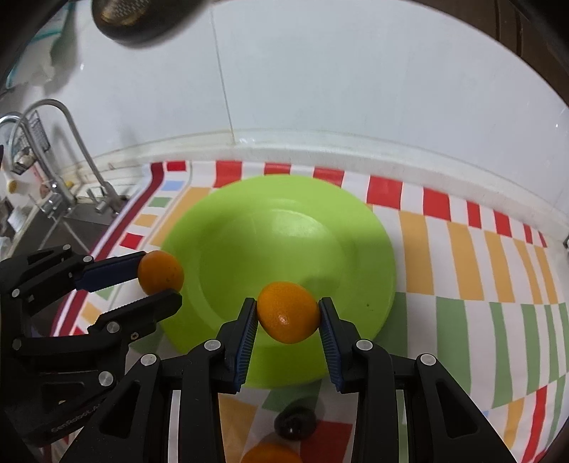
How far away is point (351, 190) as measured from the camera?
0.250 meters

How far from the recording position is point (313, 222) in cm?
21.7

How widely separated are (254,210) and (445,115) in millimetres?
252

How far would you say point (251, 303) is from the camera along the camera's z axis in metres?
0.112

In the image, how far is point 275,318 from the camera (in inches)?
4.07

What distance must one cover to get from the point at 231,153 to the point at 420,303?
283 millimetres

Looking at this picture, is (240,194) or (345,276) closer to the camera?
(345,276)

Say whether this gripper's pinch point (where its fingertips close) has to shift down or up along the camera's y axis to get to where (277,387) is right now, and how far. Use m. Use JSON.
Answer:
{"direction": "down", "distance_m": 0.055}

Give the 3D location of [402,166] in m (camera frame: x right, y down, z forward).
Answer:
(0.140, -0.097, 0.229)

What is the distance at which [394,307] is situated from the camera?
16.5 cm

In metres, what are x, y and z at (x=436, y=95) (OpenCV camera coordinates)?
(0.163, -0.164, 0.156)

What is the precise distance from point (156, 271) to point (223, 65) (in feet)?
0.774

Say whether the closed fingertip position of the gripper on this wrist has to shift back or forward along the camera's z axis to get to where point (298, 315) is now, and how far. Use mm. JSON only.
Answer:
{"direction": "back", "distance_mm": 26}

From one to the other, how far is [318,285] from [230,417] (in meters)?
0.128

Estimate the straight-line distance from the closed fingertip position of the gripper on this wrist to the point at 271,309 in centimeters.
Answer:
2.6

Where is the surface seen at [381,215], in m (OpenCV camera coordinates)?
(0.106, -0.034, 0.230)

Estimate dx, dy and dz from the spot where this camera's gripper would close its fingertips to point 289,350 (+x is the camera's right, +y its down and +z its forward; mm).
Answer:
(0, 37, 12)

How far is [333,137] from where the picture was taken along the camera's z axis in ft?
0.784

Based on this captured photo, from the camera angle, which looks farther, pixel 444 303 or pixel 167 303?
pixel 444 303

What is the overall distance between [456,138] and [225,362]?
0.311 meters

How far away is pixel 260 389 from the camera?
0.134m

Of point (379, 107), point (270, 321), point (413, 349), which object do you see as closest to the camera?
point (270, 321)

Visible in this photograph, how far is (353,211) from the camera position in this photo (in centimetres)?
21.1

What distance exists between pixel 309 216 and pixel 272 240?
0.151 feet

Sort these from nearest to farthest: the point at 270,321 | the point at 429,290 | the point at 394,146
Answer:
the point at 270,321
the point at 429,290
the point at 394,146

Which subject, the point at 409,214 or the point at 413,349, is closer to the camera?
the point at 413,349

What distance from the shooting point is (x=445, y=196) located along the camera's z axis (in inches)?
9.08
